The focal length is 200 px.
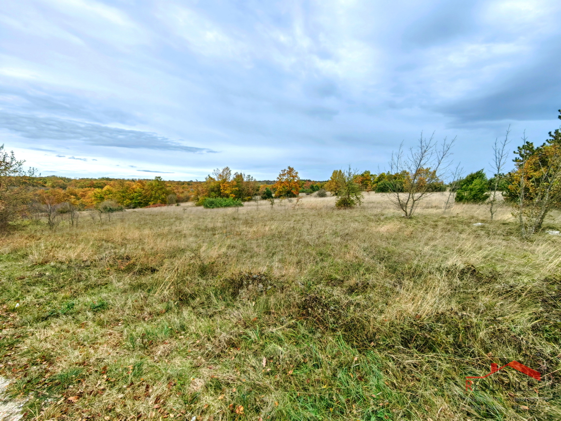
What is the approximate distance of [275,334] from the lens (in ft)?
10.2

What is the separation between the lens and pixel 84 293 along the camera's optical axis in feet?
14.6

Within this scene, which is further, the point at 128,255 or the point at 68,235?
the point at 68,235

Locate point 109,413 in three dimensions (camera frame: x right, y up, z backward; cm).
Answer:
(-177, -210, -206)

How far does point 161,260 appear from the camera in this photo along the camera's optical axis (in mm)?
5984

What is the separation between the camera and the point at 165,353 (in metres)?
2.84

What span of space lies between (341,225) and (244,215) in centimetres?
803

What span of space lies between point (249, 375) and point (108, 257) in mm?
6097

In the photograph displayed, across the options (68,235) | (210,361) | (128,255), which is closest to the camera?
(210,361)

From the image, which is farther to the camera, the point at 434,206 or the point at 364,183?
the point at 364,183

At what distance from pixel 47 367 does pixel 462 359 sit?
5.25 metres

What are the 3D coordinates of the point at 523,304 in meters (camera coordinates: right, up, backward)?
(3.89, -1.50, -3.19)

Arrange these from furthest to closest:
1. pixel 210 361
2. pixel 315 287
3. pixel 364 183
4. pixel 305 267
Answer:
pixel 364 183
pixel 305 267
pixel 315 287
pixel 210 361

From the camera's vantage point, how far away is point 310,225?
34.7 ft

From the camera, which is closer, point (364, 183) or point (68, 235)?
point (68, 235)

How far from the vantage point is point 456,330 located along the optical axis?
286 centimetres

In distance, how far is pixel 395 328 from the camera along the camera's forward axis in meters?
2.98

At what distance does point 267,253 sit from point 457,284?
4.74m

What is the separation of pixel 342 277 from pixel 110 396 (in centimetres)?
417

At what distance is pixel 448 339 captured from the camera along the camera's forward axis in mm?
2693

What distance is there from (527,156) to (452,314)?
41.6 ft

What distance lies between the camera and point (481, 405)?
2008mm

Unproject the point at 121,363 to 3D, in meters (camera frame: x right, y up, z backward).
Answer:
(-2.10, -2.03, -2.64)
